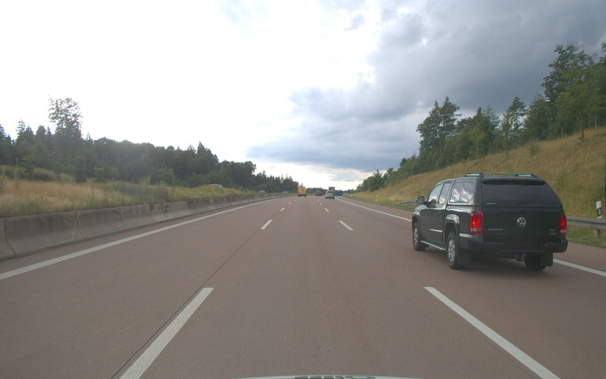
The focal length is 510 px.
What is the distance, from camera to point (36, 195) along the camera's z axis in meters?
14.3

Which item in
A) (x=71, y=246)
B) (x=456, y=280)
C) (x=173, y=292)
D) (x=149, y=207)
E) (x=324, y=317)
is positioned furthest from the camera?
(x=149, y=207)

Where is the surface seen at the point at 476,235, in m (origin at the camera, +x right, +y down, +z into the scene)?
(3.09, 0.85, 9.37)

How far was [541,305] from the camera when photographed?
6.93 metres

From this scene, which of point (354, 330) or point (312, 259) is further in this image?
point (312, 259)

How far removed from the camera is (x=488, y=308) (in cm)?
682

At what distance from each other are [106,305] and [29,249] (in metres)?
6.00

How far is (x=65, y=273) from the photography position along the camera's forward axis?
8.92 metres

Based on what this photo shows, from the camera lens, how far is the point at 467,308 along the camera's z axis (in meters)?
6.70

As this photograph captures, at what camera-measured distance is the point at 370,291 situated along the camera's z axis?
7807 millimetres

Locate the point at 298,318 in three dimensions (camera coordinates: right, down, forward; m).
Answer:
(-0.11, 1.50, 6.08)

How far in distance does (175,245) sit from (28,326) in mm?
8070

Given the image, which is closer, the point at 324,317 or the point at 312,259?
the point at 324,317

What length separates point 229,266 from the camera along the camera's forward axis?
1009 cm

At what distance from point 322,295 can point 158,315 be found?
237cm

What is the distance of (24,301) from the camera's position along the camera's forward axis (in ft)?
22.2

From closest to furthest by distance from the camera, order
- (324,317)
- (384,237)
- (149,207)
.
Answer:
(324,317)
(384,237)
(149,207)

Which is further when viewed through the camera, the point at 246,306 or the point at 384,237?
the point at 384,237

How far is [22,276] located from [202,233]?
28.5 ft

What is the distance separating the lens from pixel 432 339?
209 inches

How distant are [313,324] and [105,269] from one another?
5.29 metres

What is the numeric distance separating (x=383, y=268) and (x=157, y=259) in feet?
15.7

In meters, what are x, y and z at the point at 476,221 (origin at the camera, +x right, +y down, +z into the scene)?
(2.93, 0.58, 8.84)
